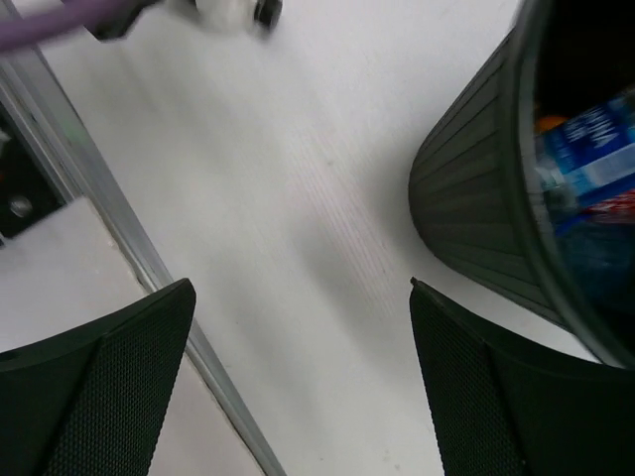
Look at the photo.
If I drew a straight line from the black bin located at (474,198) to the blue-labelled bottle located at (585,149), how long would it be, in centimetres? About 8.5 centimetres.
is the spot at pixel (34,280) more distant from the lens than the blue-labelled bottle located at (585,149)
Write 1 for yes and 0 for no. 1
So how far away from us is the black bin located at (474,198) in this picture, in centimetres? About 20.5 centimetres.
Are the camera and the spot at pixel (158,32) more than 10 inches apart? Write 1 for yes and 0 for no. 1
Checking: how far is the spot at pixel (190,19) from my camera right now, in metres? About 0.396 metres.
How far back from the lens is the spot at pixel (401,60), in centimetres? About 39.7 centimetres.
